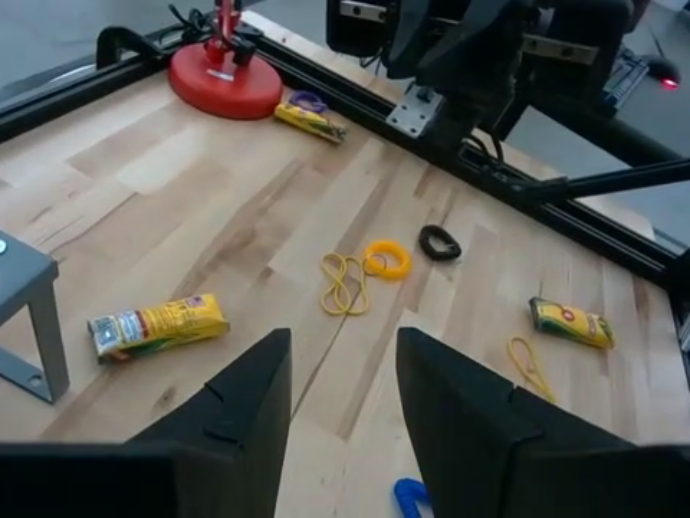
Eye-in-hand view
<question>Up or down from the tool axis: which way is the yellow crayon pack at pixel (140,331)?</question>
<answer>down</answer>
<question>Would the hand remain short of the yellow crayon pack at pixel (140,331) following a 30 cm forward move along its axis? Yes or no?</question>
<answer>no</answer>
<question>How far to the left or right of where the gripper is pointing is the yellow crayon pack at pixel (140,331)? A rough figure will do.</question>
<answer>left by 13 cm</answer>
